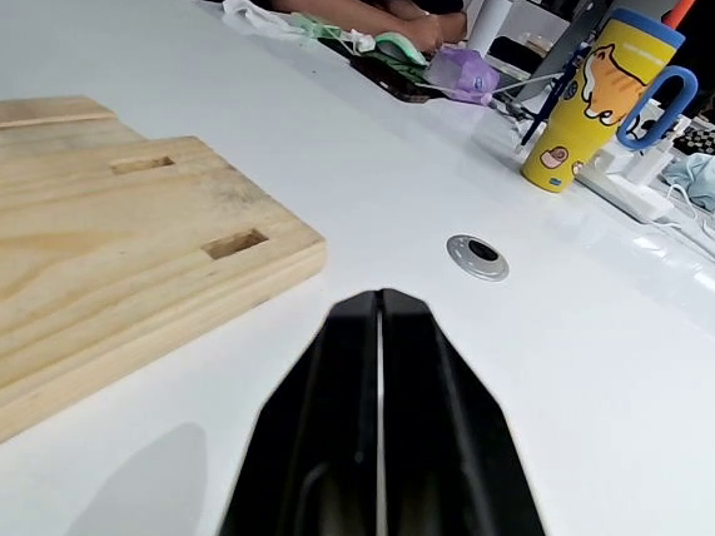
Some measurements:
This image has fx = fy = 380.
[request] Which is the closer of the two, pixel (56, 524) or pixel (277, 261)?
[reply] pixel (56, 524)
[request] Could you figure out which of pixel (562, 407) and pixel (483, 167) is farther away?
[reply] pixel (483, 167)
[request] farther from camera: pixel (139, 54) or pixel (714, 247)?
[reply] pixel (714, 247)
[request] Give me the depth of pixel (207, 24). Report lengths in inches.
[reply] 22.4
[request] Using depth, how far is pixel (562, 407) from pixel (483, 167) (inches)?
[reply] 14.1
